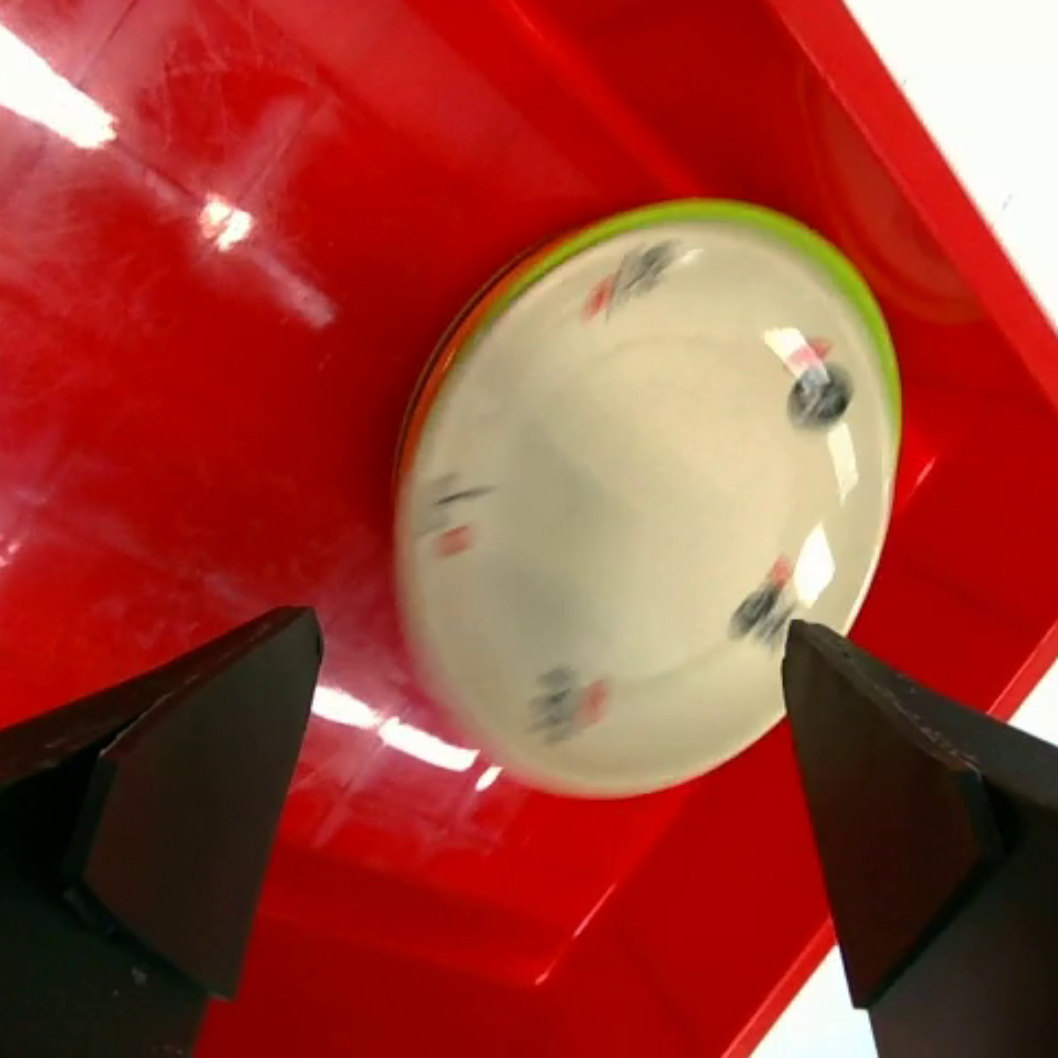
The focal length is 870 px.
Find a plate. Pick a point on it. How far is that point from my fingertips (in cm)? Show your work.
Where the fingertips would meet: pixel (544, 634), depth ≈ 14.9 cm
Plate: pixel (651, 472), depth ≈ 23.1 cm
Forward = object depth − fingertip depth = 23.1 − 14.9 = 8.2 cm
Right of the fingertips ≈ 2.5 cm
Down from the fingertips ≈ -3.4 cm
Total distance = √(forward² + right² + down²) = √(8.2² + 2.5² + (-3.4)²) = 9.2 cm
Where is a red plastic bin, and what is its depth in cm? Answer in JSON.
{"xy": [155, 408], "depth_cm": 20.6}
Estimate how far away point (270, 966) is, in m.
0.256
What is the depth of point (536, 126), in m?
0.220
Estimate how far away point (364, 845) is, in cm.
27.6
